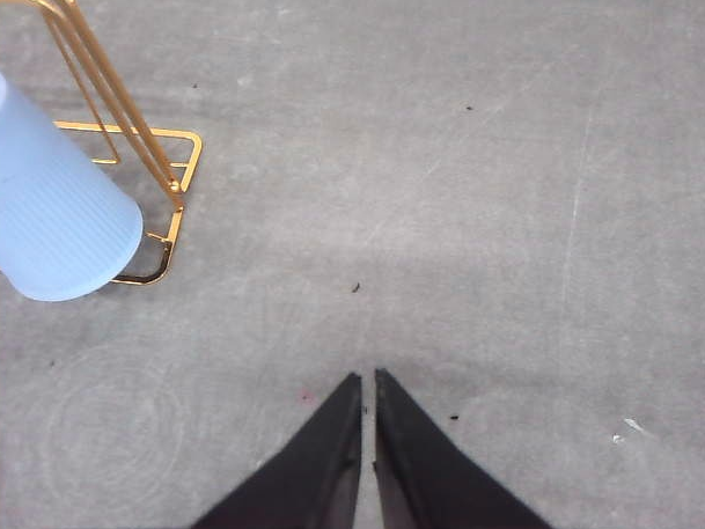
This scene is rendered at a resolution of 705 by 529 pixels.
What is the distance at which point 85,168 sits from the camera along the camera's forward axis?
280mm

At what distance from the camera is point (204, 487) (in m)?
0.294

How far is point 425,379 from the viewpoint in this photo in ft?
1.045

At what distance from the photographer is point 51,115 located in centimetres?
42.3

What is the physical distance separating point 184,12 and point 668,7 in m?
0.436

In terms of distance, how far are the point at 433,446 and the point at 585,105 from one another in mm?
402

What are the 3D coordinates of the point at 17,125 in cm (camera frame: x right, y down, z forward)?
(-14.9, -6.2, 23.9)

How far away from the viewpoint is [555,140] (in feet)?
1.313

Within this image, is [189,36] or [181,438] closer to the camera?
[181,438]

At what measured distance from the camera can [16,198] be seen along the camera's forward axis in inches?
9.83

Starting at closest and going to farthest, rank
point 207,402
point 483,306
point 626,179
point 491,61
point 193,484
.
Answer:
point 193,484, point 207,402, point 483,306, point 626,179, point 491,61

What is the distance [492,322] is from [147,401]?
0.713ft

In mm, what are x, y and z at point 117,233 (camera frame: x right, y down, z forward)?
(-133, -18, 302)

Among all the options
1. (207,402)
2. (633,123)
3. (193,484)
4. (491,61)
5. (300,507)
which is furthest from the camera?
(491,61)

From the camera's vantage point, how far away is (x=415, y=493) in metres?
0.074

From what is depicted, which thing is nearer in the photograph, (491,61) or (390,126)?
(390,126)

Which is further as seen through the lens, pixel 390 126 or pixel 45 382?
pixel 390 126

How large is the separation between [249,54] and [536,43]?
0.807ft

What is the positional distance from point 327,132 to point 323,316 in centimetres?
15.4

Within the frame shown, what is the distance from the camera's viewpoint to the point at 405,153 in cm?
39.8

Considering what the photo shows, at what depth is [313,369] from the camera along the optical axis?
323 millimetres

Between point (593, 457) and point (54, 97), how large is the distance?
469mm

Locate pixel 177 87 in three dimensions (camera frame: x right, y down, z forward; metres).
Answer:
(-0.142, -0.145, 0.434)
